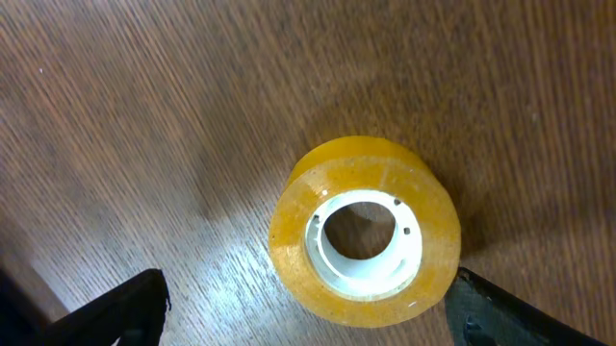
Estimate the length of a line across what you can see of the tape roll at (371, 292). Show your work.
Real size: about 5.3 cm
Edge pixels: (282, 195), (454, 273)
Apparent size = sqrt((454 - 282)^2 + (273 - 195)^2) = 189 px
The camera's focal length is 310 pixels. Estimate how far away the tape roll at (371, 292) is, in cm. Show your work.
Depth = focal length * real size / apparent size = 310 * 5.3 / 189 = 8.7 cm
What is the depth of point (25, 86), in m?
0.102
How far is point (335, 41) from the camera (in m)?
0.086
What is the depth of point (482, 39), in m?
0.082
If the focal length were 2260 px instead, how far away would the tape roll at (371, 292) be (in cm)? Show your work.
Depth = focal length * real size / apparent size = 2260 * 5.3 / 189 = 63.4 cm
